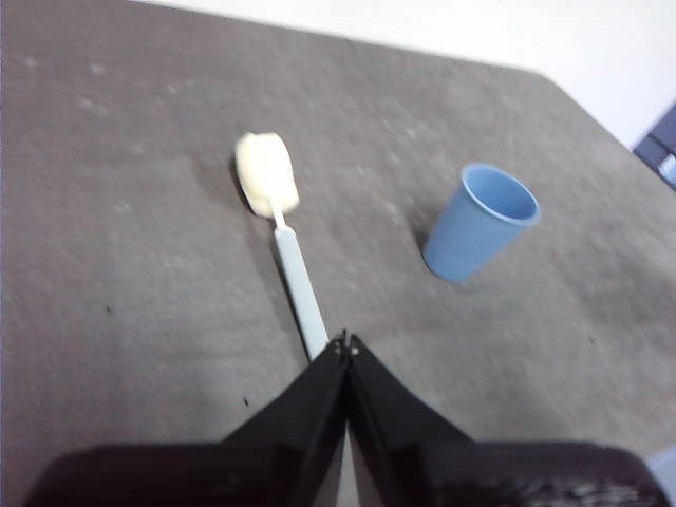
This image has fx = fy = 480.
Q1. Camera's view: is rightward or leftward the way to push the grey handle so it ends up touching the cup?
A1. Rightward

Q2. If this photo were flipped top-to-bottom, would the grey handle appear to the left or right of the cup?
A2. Left

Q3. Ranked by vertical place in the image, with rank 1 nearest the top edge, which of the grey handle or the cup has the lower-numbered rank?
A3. The cup

